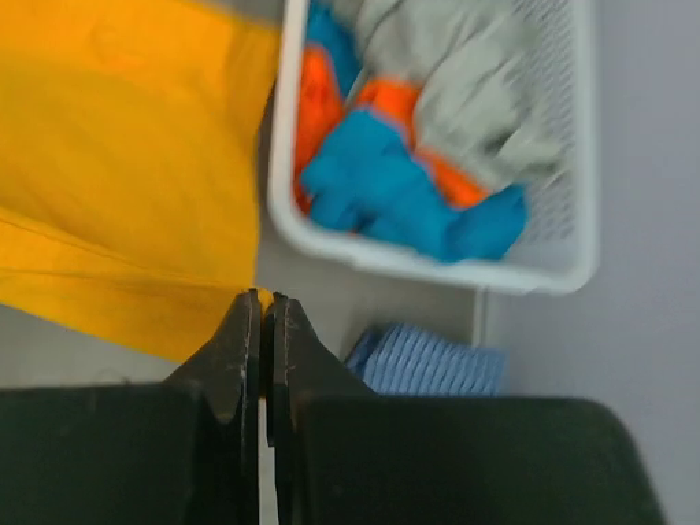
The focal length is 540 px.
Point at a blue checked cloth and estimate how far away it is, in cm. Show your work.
Position in the image: (399, 359)
Edges: (350, 357), (504, 366)
Size in the image = √((504 − 350)² + (366 − 357)²) = 154 px
True size ≈ 11.5 cm
Distance = focal length × true size ÷ size in the image = 540 × 11.5 ÷ 154 = 40.3 cm
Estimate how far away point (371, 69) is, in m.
0.389
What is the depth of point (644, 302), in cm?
40.3
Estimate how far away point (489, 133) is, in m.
0.348
